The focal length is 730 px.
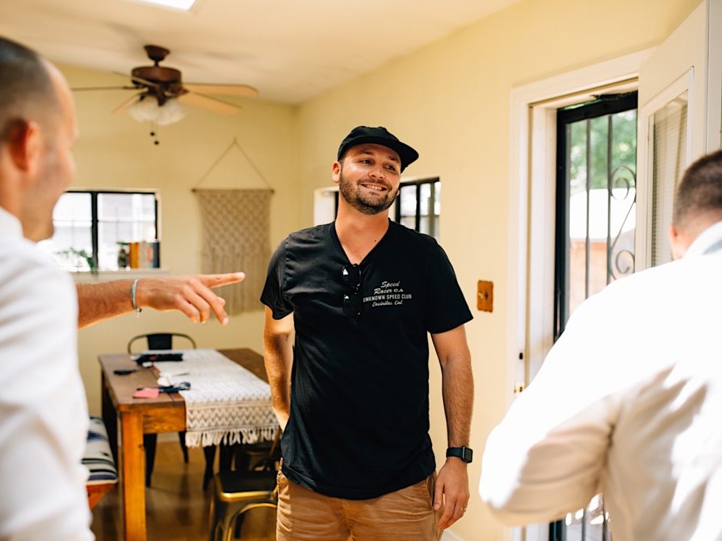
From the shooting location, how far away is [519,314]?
3.27m

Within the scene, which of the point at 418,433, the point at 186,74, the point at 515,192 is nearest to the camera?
the point at 418,433

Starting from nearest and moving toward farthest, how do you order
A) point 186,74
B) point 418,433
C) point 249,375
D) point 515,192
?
point 418,433 → point 515,192 → point 249,375 → point 186,74

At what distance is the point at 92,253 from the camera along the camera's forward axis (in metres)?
6.01

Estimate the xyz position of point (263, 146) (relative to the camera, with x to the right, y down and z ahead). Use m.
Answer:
(-0.87, -1.11, 6.48)

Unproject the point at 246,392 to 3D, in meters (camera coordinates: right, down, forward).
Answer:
(-0.57, 0.61, 3.62)

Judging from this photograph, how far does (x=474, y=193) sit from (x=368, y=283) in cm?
168

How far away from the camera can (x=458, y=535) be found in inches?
148

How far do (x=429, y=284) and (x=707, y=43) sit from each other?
95cm

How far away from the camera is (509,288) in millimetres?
3307

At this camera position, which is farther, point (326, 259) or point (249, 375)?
point (249, 375)

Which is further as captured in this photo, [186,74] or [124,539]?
[186,74]

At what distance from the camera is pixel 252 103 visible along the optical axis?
6.44 m

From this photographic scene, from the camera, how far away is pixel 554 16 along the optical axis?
9.85 ft

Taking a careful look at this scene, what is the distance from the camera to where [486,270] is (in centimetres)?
352

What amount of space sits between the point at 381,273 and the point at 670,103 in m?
0.98

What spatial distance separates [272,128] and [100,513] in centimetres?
354

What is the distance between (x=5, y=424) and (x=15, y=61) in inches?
16.7

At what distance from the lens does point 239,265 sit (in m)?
6.38

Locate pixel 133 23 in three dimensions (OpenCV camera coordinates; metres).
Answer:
(-1.35, -1.47, 4.31)

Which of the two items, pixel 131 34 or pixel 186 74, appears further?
pixel 186 74

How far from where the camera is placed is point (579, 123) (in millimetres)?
3200

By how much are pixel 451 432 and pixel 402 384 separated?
227mm
